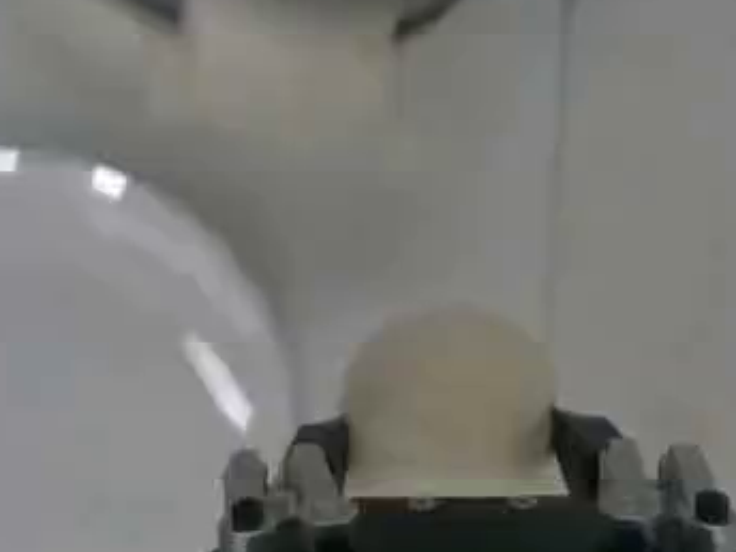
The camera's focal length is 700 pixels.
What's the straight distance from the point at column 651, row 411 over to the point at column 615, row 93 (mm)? about 283 mm
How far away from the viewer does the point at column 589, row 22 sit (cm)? about 58.7 cm
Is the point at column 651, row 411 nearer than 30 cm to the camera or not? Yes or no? no
